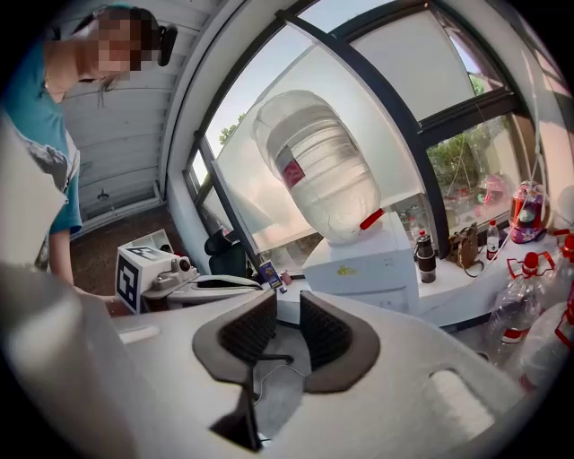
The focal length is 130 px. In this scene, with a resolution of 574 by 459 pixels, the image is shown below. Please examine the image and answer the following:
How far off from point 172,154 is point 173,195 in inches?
27.92

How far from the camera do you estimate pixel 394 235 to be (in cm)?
27.6

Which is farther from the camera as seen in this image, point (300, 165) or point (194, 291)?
point (300, 165)

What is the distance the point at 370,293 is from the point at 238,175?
143.3 cm

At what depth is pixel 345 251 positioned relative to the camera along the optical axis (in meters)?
0.333

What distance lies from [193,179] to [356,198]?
8.510 ft

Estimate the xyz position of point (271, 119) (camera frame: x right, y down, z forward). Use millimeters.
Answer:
(-43, -287, 313)

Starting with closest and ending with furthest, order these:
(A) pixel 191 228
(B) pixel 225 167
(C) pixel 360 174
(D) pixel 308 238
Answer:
(C) pixel 360 174 → (D) pixel 308 238 → (B) pixel 225 167 → (A) pixel 191 228

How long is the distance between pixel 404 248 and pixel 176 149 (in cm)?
246.0

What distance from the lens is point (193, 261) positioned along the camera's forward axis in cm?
240.4

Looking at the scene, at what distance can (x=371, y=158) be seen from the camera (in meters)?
0.664

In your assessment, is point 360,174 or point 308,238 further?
point 308,238

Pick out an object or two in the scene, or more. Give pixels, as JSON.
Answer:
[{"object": "windows", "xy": [377, 54]}]

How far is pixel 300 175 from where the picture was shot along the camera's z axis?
0.329m

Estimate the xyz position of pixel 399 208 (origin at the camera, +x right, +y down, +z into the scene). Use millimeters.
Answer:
(738, -114, 743)

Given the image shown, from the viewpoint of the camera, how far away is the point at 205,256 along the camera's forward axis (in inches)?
78.14

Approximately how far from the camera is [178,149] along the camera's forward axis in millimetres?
1477

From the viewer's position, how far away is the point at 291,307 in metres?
1.008
